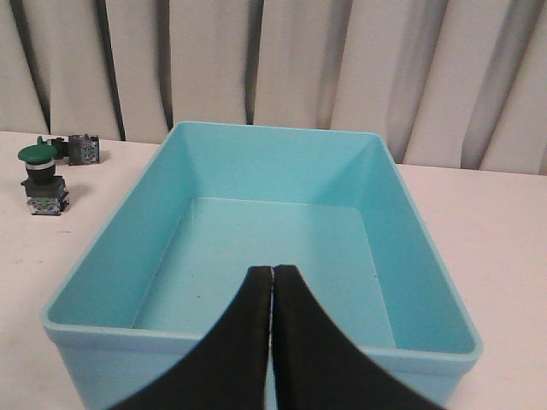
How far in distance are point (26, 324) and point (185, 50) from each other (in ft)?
1.292

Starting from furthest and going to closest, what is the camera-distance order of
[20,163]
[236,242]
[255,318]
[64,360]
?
[20,163], [236,242], [64,360], [255,318]

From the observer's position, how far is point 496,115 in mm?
615

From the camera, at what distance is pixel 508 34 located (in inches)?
21.61

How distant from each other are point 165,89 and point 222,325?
606 mm

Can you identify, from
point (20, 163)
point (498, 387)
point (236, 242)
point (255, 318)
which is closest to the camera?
point (255, 318)

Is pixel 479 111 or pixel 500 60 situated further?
pixel 479 111

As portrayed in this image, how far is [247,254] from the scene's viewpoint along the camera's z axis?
17.12 inches

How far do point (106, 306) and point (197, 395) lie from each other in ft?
0.871

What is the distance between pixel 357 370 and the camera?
0.067 m

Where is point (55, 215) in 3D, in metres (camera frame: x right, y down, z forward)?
(-0.248, 0.024, 0.488)

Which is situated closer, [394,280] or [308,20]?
[394,280]

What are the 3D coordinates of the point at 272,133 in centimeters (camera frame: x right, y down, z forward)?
(0.2, -7.1, 48.7)

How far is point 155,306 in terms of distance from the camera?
0.363 metres

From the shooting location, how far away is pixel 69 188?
54.3 cm

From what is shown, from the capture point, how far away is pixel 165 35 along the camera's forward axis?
1.948ft

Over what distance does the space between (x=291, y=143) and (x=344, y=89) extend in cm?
15.6

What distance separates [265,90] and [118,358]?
445mm

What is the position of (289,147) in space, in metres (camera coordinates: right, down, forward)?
(0.022, -0.056, 0.493)

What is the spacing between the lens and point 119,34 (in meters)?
0.582

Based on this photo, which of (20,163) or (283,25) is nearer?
(283,25)

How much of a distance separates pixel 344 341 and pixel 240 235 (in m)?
0.390

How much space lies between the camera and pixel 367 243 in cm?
46.3
